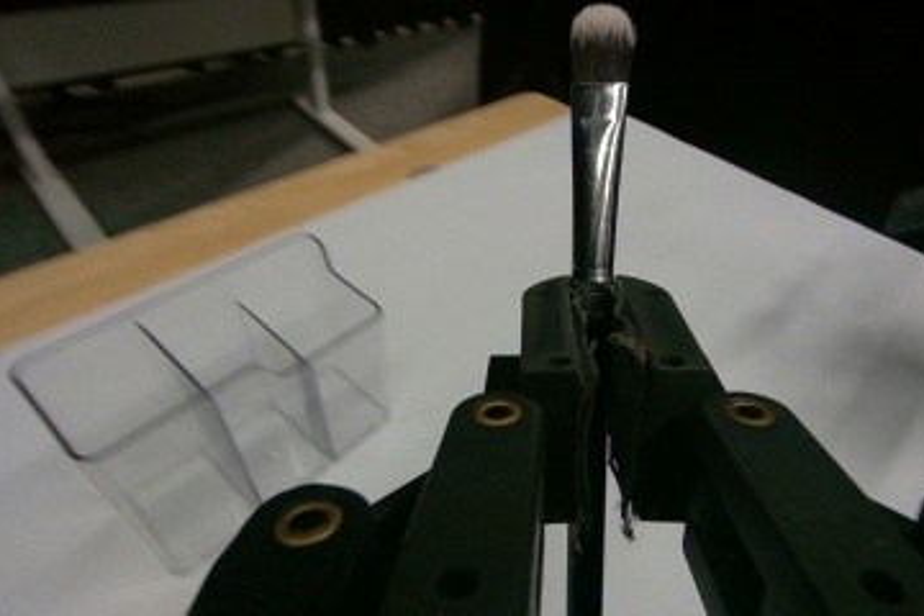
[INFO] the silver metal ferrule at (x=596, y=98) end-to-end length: 3.3 centimeters
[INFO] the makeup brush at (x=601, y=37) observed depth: 8.8 centimeters
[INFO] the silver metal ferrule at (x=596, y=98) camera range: 9.0 centimeters
